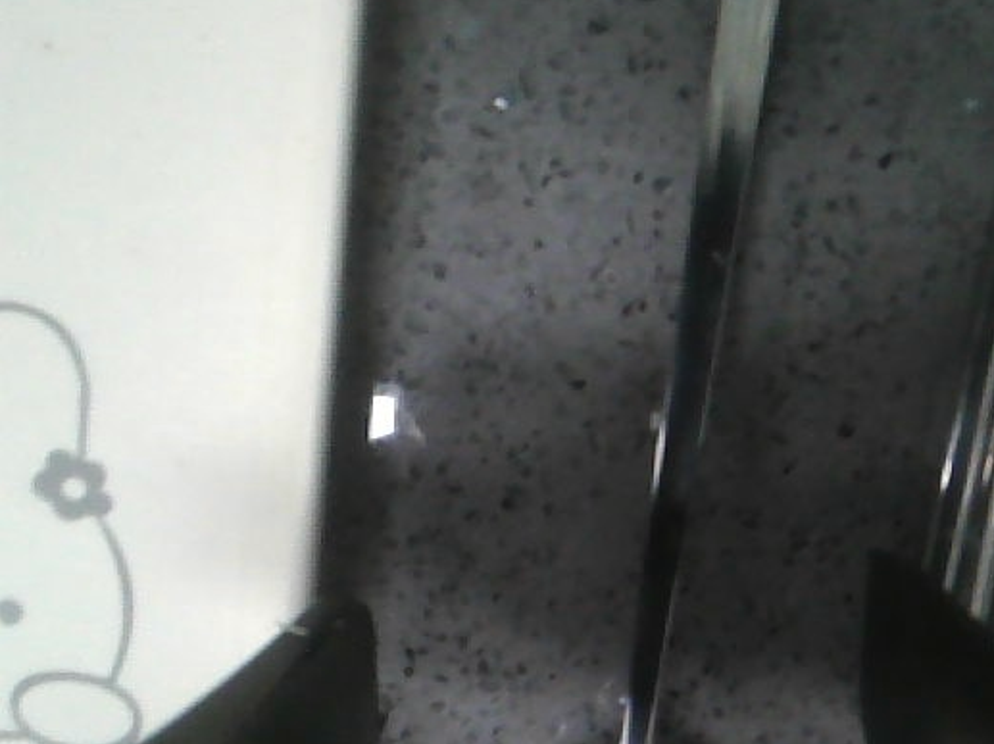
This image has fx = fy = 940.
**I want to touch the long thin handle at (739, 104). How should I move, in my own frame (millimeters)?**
16mm to the right / 62mm up / 52mm forward

